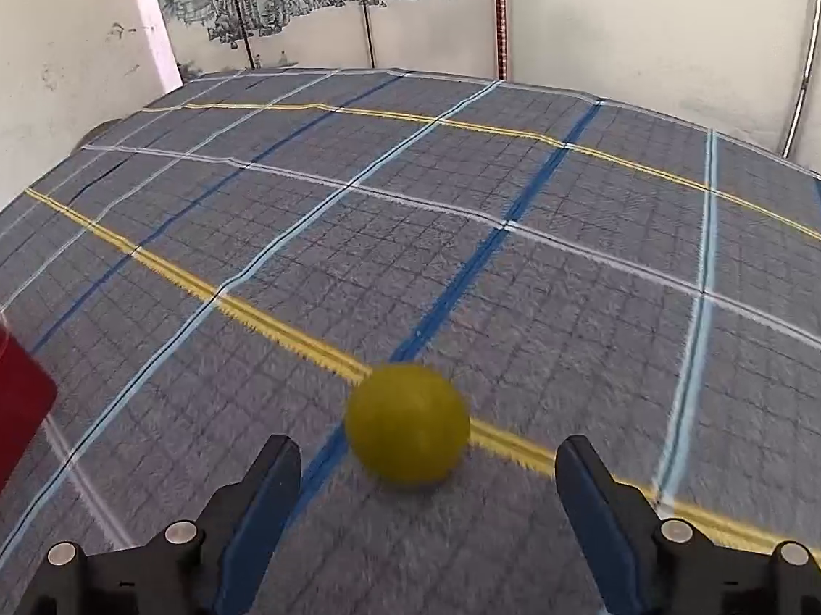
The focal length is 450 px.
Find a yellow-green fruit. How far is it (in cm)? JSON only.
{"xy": [408, 423], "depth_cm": 11.7}
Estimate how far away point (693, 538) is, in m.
0.07
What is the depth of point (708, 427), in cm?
13.6
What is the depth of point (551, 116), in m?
0.32
